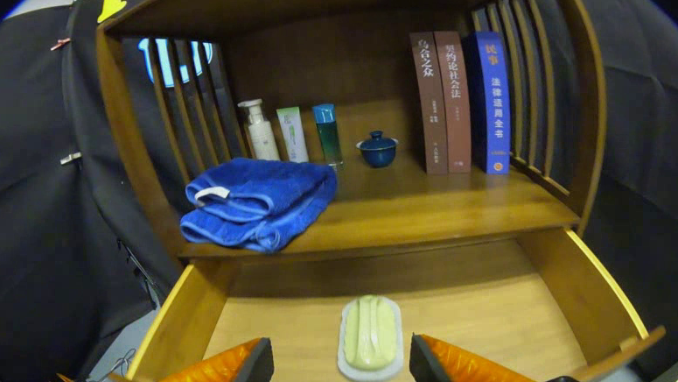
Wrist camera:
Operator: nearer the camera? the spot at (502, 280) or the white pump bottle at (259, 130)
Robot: the spot at (502, 280)
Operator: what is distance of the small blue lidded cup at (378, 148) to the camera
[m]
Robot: 0.480 metres
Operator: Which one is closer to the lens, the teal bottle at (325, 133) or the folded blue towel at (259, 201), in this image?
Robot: the folded blue towel
